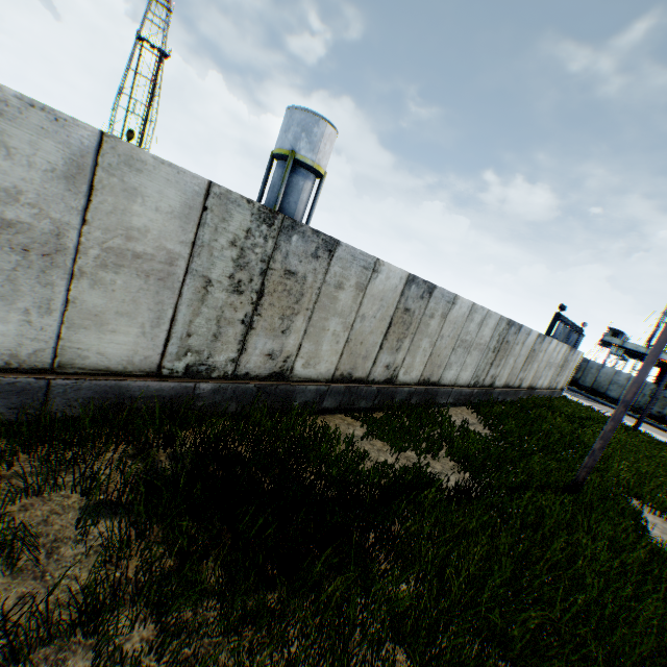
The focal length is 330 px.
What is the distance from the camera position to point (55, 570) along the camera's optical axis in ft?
9.66

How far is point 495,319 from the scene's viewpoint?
39.2 ft

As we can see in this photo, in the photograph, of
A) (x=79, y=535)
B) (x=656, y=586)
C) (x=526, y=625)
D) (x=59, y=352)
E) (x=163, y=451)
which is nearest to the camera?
(x=79, y=535)

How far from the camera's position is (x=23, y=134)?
130 inches

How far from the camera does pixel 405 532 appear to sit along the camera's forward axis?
4547 millimetres

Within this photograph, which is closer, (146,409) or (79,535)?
(79,535)

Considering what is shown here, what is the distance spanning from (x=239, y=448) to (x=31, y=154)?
4546 mm

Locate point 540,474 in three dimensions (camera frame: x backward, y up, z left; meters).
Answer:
(-8.67, -3.67, -5.38)

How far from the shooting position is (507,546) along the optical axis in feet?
15.7

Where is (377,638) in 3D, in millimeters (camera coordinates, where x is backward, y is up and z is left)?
(-2943, -2690, -391)

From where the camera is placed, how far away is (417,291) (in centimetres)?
837

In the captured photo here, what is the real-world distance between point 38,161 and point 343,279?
4632 millimetres

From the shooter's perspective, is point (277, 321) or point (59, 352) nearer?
point (59, 352)

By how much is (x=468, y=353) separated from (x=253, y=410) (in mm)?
8159

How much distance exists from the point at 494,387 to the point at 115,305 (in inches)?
570

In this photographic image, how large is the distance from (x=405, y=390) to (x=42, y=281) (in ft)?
27.6

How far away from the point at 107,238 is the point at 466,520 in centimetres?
636

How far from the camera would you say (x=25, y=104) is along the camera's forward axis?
3230 millimetres

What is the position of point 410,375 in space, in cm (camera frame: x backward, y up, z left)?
(-971, -123, -223)

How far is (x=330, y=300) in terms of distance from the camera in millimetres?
6672

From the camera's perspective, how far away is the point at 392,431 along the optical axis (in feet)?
26.3

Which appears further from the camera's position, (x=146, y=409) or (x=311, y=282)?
(x=311, y=282)

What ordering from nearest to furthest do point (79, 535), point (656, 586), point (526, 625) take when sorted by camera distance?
point (79, 535), point (526, 625), point (656, 586)
